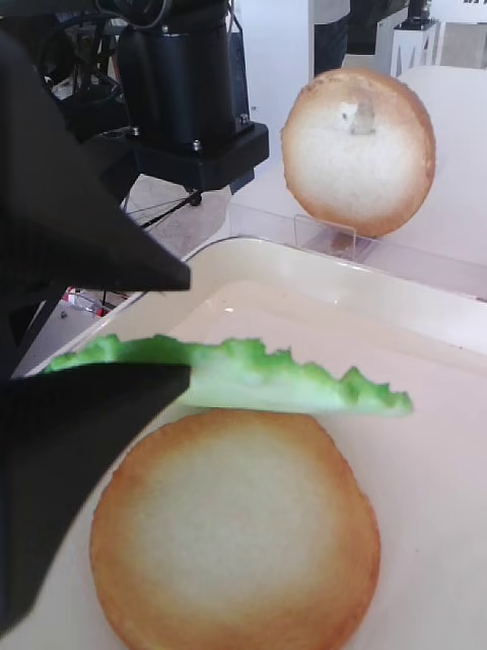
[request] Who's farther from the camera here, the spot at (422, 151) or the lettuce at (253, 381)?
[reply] the spot at (422, 151)
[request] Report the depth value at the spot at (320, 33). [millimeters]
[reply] 1135 mm
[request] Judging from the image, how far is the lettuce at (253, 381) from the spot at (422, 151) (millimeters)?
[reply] 201 mm
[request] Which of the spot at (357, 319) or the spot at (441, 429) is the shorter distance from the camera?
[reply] the spot at (441, 429)
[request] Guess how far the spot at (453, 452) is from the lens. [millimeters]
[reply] 203 mm
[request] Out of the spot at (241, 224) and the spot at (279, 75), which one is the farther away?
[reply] the spot at (279, 75)
